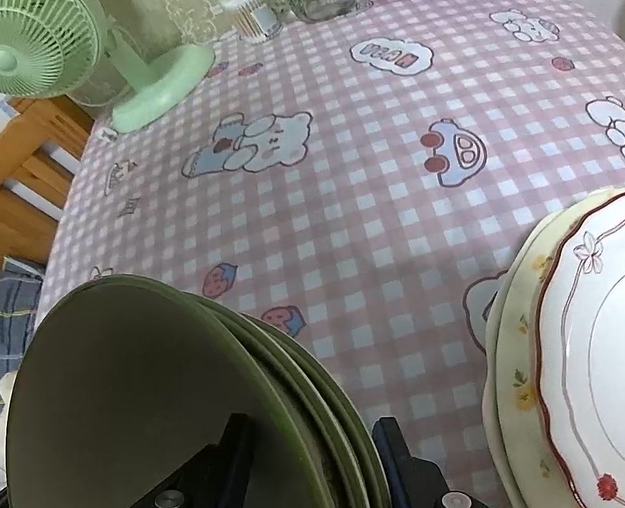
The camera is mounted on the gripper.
The spot at (x=290, y=20) appears at a camera distance of 45.9 centimeters.
The distance from the camera to the spot at (x=301, y=226) is 28.1 centimeters.
In this image, the depth of the spot at (x=116, y=196) is roughly 40.5 centimeters.
The range from the camera to the spot at (x=271, y=212) is 29.8 centimeters.
A string stretched from the spot at (x=271, y=212) to the spot at (x=572, y=245) would measure 21.1 centimeters.
